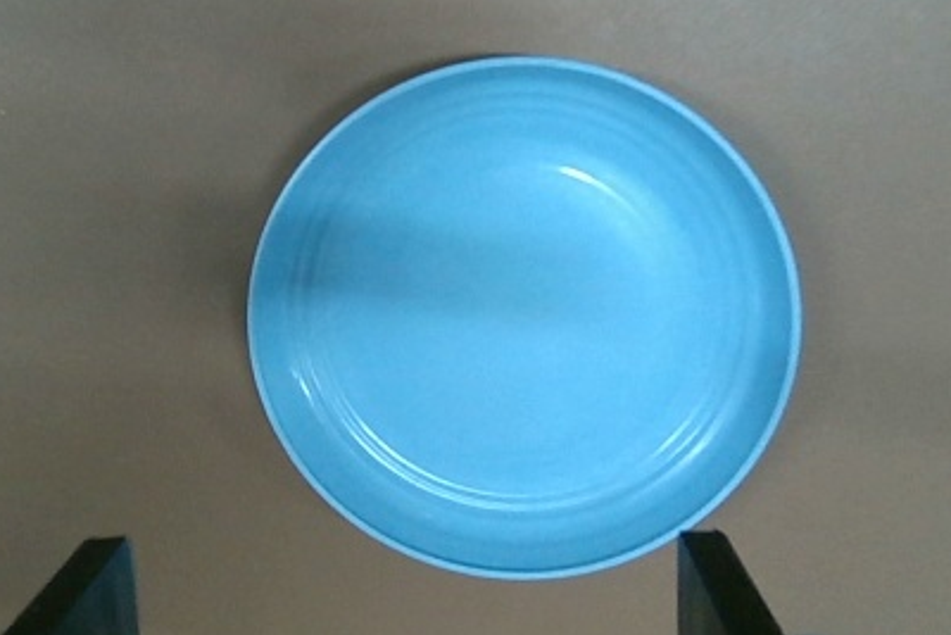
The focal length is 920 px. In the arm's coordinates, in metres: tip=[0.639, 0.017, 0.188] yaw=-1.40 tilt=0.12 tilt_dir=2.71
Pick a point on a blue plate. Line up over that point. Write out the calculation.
Blue plate: pixel (524, 307)
Where the gripper would land: (467, 266)
Error right in the image: about 0.021 m
Error up in the image: about -0.017 m
Image right, in the arm's axes = (cos(yaw), sin(yaw)) = (cos(-1.40), sin(-1.40)) = (0.170, -0.985)
Image up, in the arm's axes = (-sin(yaw), cos(yaw)) = (0.985, 0.170)
Move = error right * image right + error up * image up = 0.021 * (0.170, -0.985) + (-0.017) * (0.985, 0.170) = (-0.013, -0.024) m
New position = tip + move = (0.639, 0.017) + (-0.013, -0.024) = (0.626, -0.007) m
Length of the move = sqrt((-0.013)^2 + (-0.024)^2) = 0.027 m
Lined up to begin with (within 0.02 m)? 0.027 >= 0.02, so no
